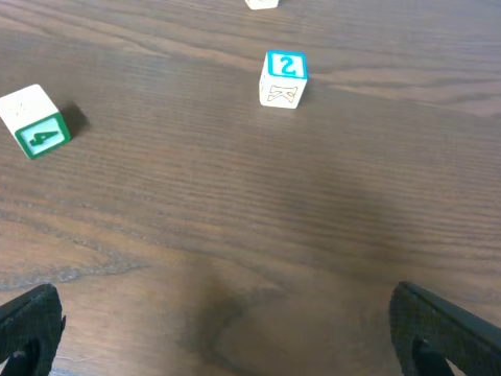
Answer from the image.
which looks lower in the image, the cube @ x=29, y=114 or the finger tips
the finger tips
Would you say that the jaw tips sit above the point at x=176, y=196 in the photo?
no
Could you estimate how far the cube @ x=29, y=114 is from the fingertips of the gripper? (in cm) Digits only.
18
